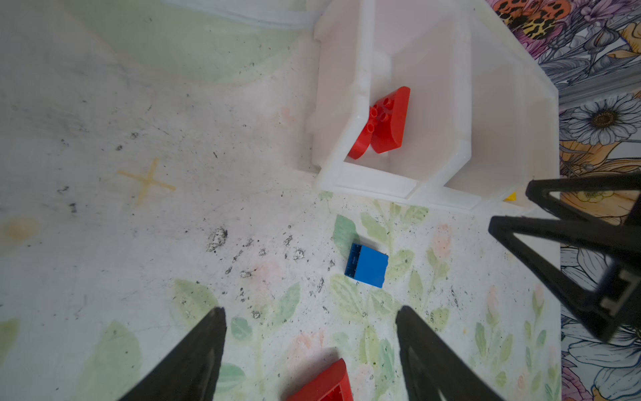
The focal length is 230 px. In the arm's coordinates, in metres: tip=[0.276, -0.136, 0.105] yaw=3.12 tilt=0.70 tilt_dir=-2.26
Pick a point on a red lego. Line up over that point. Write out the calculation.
Red lego: pixel (330, 387)
Going straight down, the gripper lands at: (258, 269)
Gap right in the image ≈ 0.055 m
Gap up in the image ≈ -0.090 m
Image right, in the arm's axes = (cos(yaw), sin(yaw)) = (cos(3.12), sin(3.12)) = (-1.000, 0.022)
Image up, in the arm's axes = (-sin(yaw), cos(yaw)) = (-0.022, -1.000)
Move = gap right · image right + gap up · image up = 0.055 · (-1.000, 0.022) + (-0.090) · (-0.022, -1.000) = (-0.053, 0.091) m
Target = tip + move = (0.276, -0.136) + (-0.053, 0.091) = (0.223, -0.045) m
Distance to move = √((-0.053)² + 0.091²) = 0.105 m
Lined up before the move (within 0.02 m)? 0.105 ≥ 0.02, so no
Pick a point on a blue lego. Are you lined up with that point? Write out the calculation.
Blue lego: pixel (366, 268)
Going straight down, the gripper lands at: (258, 269)
Gap right in the image ≈ 0.100 m
Gap up in the image ≈ -0.008 m
Image right, in the arm's axes = (cos(yaw), sin(yaw)) = (cos(3.12), sin(3.12)) = (-1.000, 0.022)
Image up, in the arm's axes = (-sin(yaw), cos(yaw)) = (-0.022, -1.000)
Move = gap right · image right + gap up · image up = 0.100 · (-1.000, 0.022) + (-0.008) · (-0.022, -1.000) = (-0.100, 0.010) m
Target = tip + move = (0.276, -0.136) + (-0.100, 0.010) = (0.176, -0.126) m
Distance to move = √((-0.100)² + 0.010²) = 0.100 m
Lined up (within 0.02 m)? 0.100 ≥ 0.02, so no
